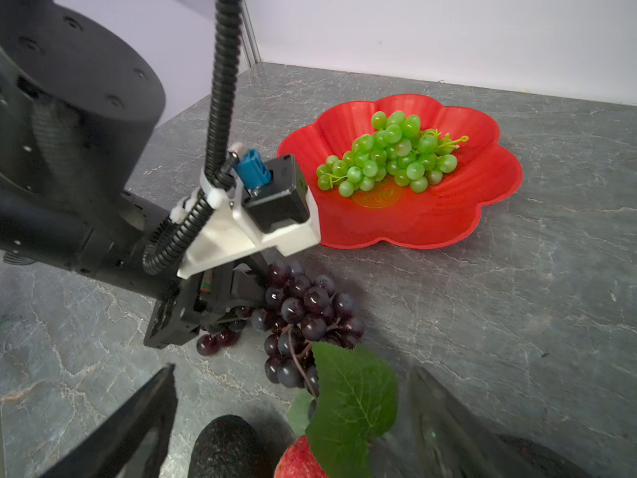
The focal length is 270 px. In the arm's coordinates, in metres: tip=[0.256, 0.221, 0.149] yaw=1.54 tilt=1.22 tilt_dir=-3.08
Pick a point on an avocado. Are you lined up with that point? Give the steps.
Avocado: at (227, 446)
Going straight down, the gripper lands at: (333, 439)
Error right in the image ≈ -0.063 m
Error up in the image ≈ -0.006 m
Image right, in the arm's axes = (cos(yaw), sin(yaw)) = (cos(1.54), sin(1.54)) = (0.031, 1.000)
Image up, in the arm's axes = (-sin(yaw), cos(yaw)) = (-1.000, 0.031)
Move = error right · image right + error up · image up = -0.063 · (0.031, 1.000) + (-0.006) · (-1.000, 0.031) = (0.004, -0.063) m
New position = tip + move = (0.256, 0.221) + (0.004, -0.063) = (0.260, 0.158) m
Length of the move = √(0.004² + (-0.063)²) = 0.063 m
Lined up (within 0.02 m)? 0.063 ≥ 0.02, so no
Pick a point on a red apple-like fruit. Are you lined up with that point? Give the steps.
Red apple-like fruit: at (297, 460)
Going straight down, the gripper lands at: (333, 439)
Error right in the image ≈ -0.018 m
Error up in the image ≈ -0.014 m
Image right, in the arm's axes = (cos(yaw), sin(yaw)) = (cos(1.54), sin(1.54)) = (0.031, 1.000)
Image up, in the arm's axes = (-sin(yaw), cos(yaw)) = (-1.000, 0.031)
Move = error right · image right + error up · image up = -0.018 · (0.031, 1.000) + (-0.014) · (-1.000, 0.031) = (0.013, -0.018) m
New position = tip + move = (0.256, 0.221) + (0.013, -0.018) = (0.269, 0.203) m
Length of the move = √(0.013² + (-0.018)²) = 0.022 m
Lined up (within 0.02 m)? 0.022 ≥ 0.02, so no
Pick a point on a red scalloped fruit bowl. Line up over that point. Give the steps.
Red scalloped fruit bowl: at (484, 174)
Going straight down, the gripper lands at: (333, 439)
Error right in the image ≈ 0.179 m
Error up in the image ≈ 0.192 m
Image right, in the arm's axes = (cos(yaw), sin(yaw)) = (cos(1.54), sin(1.54)) = (0.031, 1.000)
Image up, in the arm's axes = (-sin(yaw), cos(yaw)) = (-1.000, 0.031)
Move = error right · image right + error up · image up = 0.179 · (0.031, 1.000) + 0.192 · (-1.000, 0.031) = (-0.186, 0.185) m
New position = tip + move = (0.256, 0.221) + (-0.186, 0.185) = (0.070, 0.406) m
Length of the move = √((-0.186)² + 0.185²) = 0.262 m
Lined up already (within 0.02 m)? 0.262 ≥ 0.02, so no
